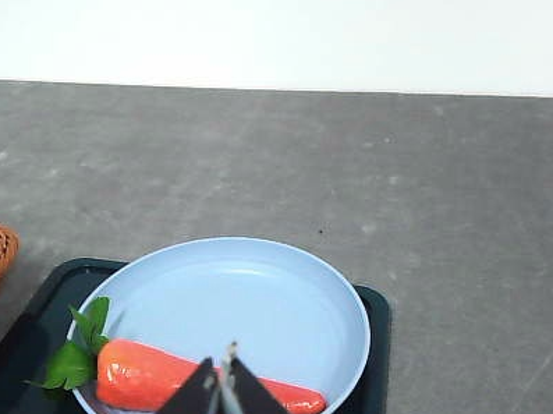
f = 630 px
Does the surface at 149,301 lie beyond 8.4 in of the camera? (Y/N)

Y.

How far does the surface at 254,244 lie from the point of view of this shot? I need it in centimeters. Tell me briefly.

Measured from the camera, the surface at 254,244 is 47.9 cm away.

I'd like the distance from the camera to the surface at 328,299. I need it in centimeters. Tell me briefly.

In camera coordinates, the surface at 328,299 has a depth of 44.2 cm.

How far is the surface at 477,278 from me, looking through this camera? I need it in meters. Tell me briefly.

The surface at 477,278 is at a depth of 0.490 m.

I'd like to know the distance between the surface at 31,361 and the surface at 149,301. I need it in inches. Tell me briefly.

From the surface at 31,361 to the surface at 149,301 it is 3.6 in.

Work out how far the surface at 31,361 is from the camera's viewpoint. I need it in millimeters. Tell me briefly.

The surface at 31,361 sits 417 mm from the camera.

